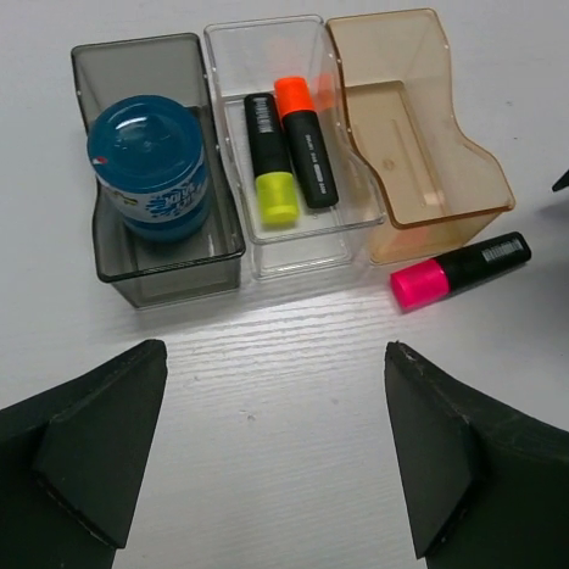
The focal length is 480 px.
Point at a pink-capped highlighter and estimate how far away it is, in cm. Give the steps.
Location: (423, 283)
Opposite edges: (454, 251), (467, 286)
Size in the image = √((467 − 454)² + (286 − 251)²) = 37 px
Actual size ≈ 2.6 cm
Distance = focal length × actual size ÷ size in the image = 480 × 2.6 ÷ 37 = 33.7 cm
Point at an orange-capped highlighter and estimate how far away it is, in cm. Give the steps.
Location: (293, 94)
Opposite edges: (289, 147), (322, 138)
Size in the image = √((322 − 289)² + (147 − 138)²) = 34 px
Actual size ≈ 2.5 cm
Distance = focal length × actual size ÷ size in the image = 480 × 2.5 ÷ 34 = 35.3 cm
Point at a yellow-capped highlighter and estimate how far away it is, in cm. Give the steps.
Location: (277, 197)
Opposite edges: (252, 162), (288, 156)
Size in the image = √((288 − 252)² + (162 − 156)²) = 36 px
Actual size ≈ 2.6 cm
Distance = focal length × actual size ÷ size in the image = 480 × 2.6 ÷ 36 = 34.7 cm
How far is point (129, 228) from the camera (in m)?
0.318
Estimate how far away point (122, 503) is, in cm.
11.4
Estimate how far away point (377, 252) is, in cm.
31.9
